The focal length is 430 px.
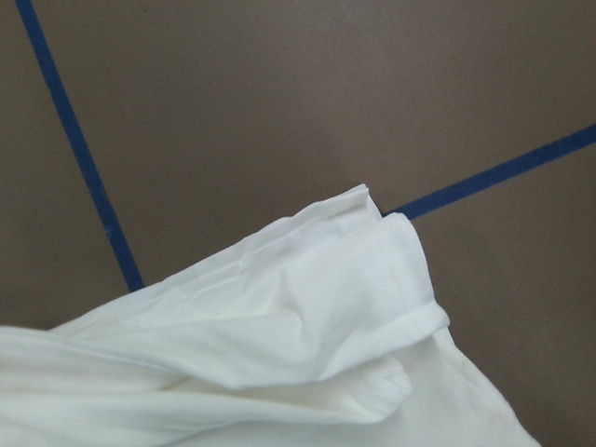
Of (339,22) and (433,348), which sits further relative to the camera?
(339,22)

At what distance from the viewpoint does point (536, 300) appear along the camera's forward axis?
0.244 m

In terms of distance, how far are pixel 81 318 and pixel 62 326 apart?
13mm

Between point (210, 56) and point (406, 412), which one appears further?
point (210, 56)

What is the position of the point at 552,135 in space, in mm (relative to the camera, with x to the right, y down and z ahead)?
(147, -50, 249)

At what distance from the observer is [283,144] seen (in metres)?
0.261

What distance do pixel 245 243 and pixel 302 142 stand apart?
69 mm

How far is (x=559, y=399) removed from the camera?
0.239m

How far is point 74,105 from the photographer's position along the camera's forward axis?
0.274 m

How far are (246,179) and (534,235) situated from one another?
171 millimetres

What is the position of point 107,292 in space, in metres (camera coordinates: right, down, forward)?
(-0.117, 0.043, 0.264)

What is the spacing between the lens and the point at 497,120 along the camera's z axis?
252 mm

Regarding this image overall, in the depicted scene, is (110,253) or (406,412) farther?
(110,253)

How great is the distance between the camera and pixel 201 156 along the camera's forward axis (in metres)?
0.265

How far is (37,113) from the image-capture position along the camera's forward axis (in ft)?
0.905

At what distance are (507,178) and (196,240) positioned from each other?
187 mm

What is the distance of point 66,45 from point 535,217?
30.8cm

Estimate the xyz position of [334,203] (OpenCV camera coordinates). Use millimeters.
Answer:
(20, -11, 247)

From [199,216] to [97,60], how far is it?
12.2 cm

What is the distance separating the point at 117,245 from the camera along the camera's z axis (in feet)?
0.871

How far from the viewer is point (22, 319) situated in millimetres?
267
